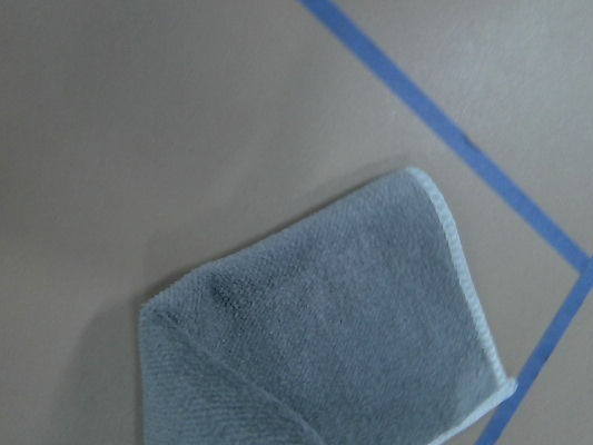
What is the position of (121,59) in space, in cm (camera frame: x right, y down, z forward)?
(-6.7, -6.3, 19.6)

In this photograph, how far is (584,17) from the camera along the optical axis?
26.1 centimetres

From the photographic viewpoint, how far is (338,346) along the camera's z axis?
0.220 meters

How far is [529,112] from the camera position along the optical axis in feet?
0.829

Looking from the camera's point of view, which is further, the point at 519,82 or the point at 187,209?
the point at 519,82

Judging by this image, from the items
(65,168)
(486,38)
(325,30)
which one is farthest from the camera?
(486,38)

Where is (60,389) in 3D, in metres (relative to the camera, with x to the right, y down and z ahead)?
(-0.090, 0.064, 0.195)

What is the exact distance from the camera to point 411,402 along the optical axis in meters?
0.232

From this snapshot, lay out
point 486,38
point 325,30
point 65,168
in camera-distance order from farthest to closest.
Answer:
point 486,38 > point 325,30 > point 65,168

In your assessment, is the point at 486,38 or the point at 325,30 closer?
the point at 325,30

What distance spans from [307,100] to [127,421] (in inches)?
5.87

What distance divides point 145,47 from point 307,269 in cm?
11.0

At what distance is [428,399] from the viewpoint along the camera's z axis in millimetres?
235

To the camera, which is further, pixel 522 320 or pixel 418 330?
pixel 522 320

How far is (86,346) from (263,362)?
69 millimetres

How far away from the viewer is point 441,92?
0.238 meters

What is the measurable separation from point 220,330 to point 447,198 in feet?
0.391

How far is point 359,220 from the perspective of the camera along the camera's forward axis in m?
0.222

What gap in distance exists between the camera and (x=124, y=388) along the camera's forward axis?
0.661 feet

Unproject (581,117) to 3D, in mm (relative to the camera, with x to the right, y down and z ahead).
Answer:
(143, -53, 262)

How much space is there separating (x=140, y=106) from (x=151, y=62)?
0.058 ft

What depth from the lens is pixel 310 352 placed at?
0.711 ft

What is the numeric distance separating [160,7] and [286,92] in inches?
2.34
